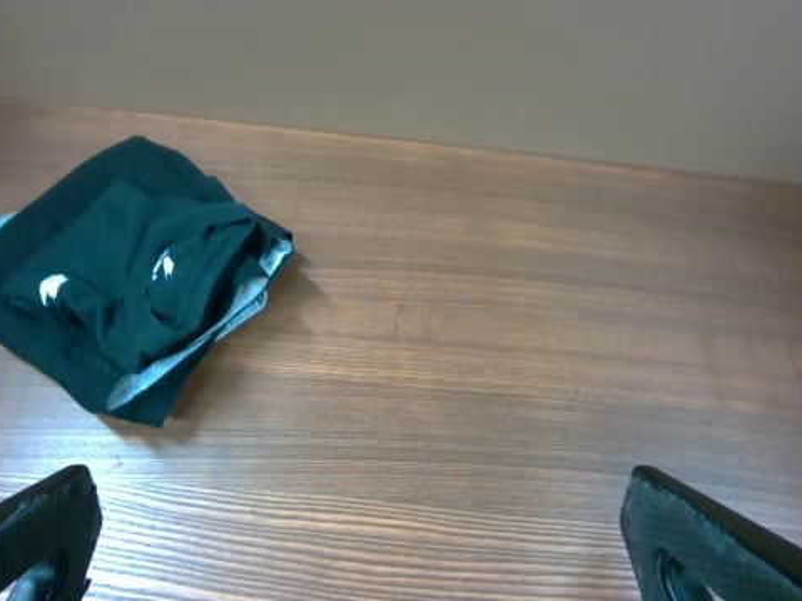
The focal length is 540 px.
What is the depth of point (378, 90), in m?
0.706
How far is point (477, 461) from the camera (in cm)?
53.1
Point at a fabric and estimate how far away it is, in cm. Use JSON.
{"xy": [114, 277], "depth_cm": 48.8}
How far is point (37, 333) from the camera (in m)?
0.485
